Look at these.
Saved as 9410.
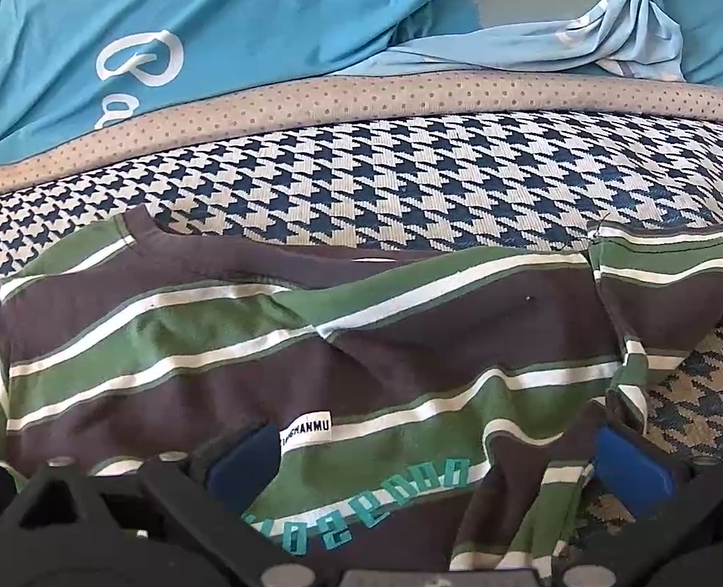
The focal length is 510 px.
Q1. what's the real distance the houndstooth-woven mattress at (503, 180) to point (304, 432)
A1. It's about 18.6 cm.

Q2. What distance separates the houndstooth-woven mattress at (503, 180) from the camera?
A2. Roughly 29.0 cm.

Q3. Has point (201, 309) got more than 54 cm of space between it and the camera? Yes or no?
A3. no

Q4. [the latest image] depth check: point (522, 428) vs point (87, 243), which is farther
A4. Point (87, 243) is deeper.

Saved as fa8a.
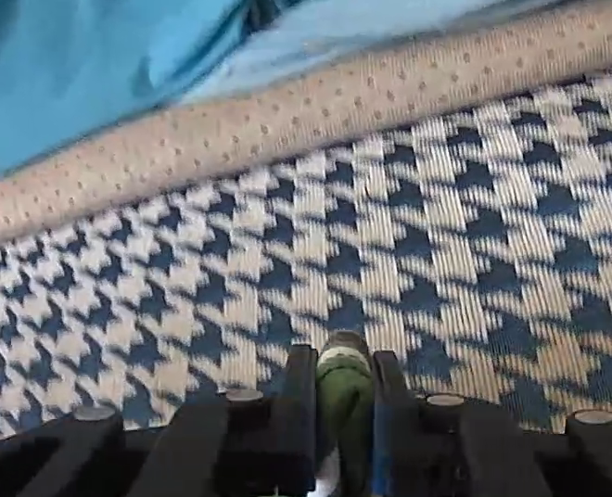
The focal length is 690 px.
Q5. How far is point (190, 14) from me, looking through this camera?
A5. Roughly 28.5 cm.

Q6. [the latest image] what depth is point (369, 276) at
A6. 22.9 cm.

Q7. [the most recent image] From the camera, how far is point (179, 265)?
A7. Roughly 26.6 cm.

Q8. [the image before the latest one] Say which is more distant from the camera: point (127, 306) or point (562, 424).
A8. My answer is point (127, 306).

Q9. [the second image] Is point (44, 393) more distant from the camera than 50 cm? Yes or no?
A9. no

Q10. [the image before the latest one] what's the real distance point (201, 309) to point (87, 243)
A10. Close to 9.7 cm.

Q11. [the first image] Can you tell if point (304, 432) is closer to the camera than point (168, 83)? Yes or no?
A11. yes

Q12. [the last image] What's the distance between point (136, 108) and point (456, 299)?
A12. My estimate is 17.2 cm.

